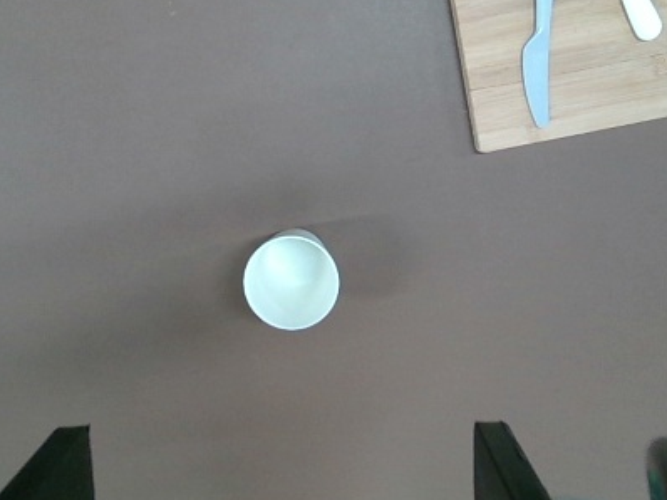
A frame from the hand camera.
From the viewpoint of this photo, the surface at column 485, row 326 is 0.614 metres away.
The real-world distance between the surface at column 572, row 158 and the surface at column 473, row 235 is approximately 0.112 metres.
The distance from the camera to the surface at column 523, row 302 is 0.609 metres.
